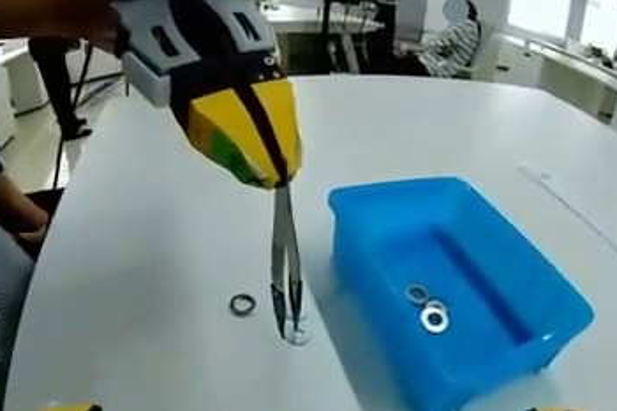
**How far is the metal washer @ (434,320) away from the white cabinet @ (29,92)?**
421.3 centimetres

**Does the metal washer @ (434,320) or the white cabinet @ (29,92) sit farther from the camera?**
The white cabinet

